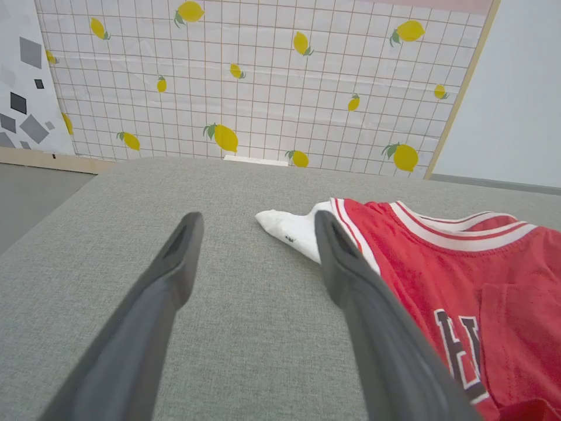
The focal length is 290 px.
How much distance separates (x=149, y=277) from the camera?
7.3cm

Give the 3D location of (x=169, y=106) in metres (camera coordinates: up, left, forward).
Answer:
(0.335, 0.355, 0.866)

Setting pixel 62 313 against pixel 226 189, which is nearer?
pixel 62 313

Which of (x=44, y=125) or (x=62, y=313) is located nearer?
(x=62, y=313)

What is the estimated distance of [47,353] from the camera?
0.176 meters

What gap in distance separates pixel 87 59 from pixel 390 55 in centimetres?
88.6

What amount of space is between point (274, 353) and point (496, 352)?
15.1 cm

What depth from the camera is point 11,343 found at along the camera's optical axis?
0.581 feet

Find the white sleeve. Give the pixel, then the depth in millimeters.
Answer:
[291, 228], 276 millimeters

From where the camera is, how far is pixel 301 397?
0.179 meters

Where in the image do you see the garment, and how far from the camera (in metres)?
[517,280], 0.241 metres

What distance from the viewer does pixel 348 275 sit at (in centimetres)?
8.1

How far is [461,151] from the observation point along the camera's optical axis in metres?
1.124

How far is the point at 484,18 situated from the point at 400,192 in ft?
2.205

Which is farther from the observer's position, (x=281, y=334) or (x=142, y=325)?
(x=281, y=334)

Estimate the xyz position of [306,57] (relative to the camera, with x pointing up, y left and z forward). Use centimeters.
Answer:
(42.8, -7.3, 78.8)

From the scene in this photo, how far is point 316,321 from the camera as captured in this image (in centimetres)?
22.0

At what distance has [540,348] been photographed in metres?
0.202

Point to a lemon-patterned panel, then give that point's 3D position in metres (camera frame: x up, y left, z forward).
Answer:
(254, 76), at (0.394, 0.075, 0.813)

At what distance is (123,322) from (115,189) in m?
0.347
